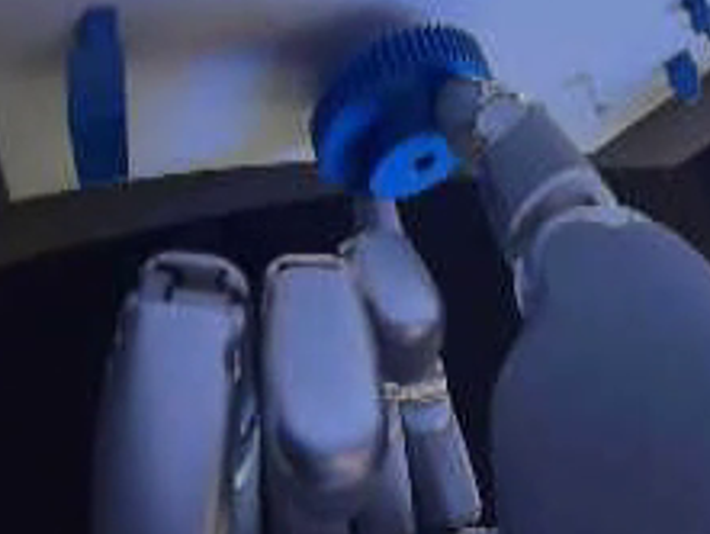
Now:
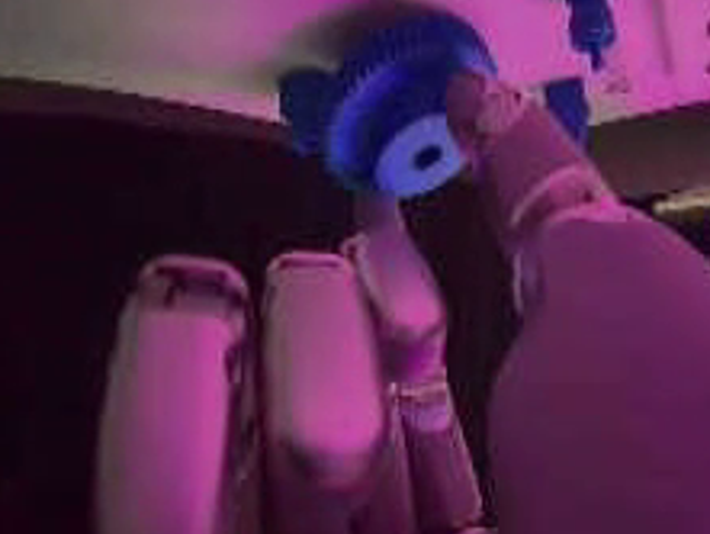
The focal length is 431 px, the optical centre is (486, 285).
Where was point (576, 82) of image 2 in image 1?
[686, 54]
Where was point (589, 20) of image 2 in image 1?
[701, 16]
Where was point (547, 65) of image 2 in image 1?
[669, 51]
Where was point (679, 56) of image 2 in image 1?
out of view
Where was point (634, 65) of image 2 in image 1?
out of view
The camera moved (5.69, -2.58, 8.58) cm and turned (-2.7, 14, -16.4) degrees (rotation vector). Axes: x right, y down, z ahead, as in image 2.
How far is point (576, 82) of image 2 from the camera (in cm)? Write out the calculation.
In image 1: (686, 54)
Lens distortion: too large to triangulate
Depth by eye ≈ 17.9 cm
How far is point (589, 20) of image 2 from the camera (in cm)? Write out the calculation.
In image 1: (701, 16)
Lens distortion: too large to triangulate
Depth by eye ≈ 11.1 cm
